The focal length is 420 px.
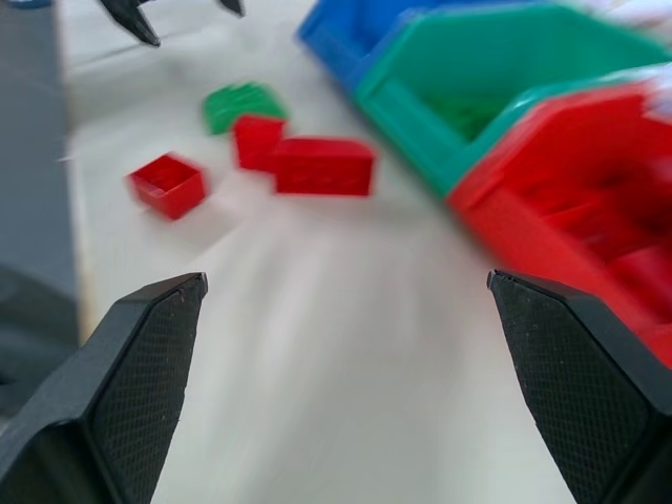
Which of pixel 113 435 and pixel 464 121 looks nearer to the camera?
pixel 113 435

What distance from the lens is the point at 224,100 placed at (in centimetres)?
30.3

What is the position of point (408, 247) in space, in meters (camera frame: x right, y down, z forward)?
(0.044, -0.002, 0.234)

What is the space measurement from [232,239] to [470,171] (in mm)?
135

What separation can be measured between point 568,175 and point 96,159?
0.955ft

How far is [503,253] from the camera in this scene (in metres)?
0.205

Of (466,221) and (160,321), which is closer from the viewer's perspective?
(160,321)

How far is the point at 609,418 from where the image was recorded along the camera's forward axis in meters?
0.062

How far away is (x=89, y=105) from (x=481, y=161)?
295 mm

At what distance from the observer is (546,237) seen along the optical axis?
0.192 m

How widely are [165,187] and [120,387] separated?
20.5 cm

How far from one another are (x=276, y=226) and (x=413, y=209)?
0.276ft

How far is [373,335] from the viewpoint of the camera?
0.639 feet

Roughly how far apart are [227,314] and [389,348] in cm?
7.8

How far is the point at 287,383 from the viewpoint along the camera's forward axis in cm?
17.6

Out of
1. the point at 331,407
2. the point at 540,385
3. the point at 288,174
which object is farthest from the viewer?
the point at 288,174

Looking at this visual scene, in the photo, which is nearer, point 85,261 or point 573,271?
point 573,271

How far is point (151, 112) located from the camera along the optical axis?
0.319 metres

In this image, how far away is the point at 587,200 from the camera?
212mm

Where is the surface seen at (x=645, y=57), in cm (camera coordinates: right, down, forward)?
(19.9, -12.2, 25.9)

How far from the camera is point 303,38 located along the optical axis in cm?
35.1

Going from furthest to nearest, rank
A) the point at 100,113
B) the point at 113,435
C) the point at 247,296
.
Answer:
the point at 100,113
the point at 247,296
the point at 113,435

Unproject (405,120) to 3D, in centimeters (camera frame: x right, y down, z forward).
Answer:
(4.8, -8.2, 26.0)
